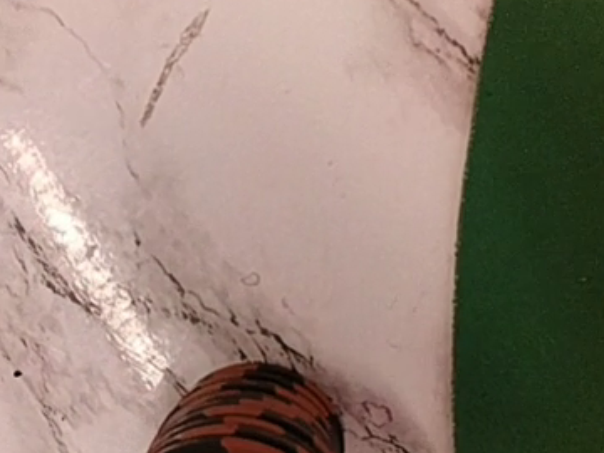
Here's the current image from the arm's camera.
What's the length of the vector from pixel (572, 14) to pixel (34, 217)? I need it in mm. Tell me briefly. Answer: Straight-line distance, pixel (572, 14) to pixel (34, 217): 130 mm.
Give me the depth of pixel (588, 247). I need it in mm. Answer in a sentence. Answer: The camera's distance to pixel (588, 247) comes out to 118 mm.
What distance separates pixel (326, 390) from the camera? I need it in mm. Answer in a sentence. Answer: The camera's distance to pixel (326, 390) comes out to 122 mm.
Based on this photo, what's the distance between pixel (336, 351) and pixel (121, 346)? I need it in mm. Tell me briefly. Answer: Straight-line distance, pixel (336, 351) to pixel (121, 346): 48 mm.
Tell me the distance from the camera to pixel (121, 346). I need it in mm. Answer in a sentence. Answer: The distance between the lens and pixel (121, 346) is 123 mm.
i need the depth for pixel (119, 421)
I need it in mm. Answer in a sentence. Answer: Relative to the camera, pixel (119, 421) sits at a depth of 124 mm.
How far away does pixel (34, 217) sit from the point where this was shot? I need it in mm. Answer in a sentence. Answer: The camera's distance to pixel (34, 217) comes out to 122 mm.
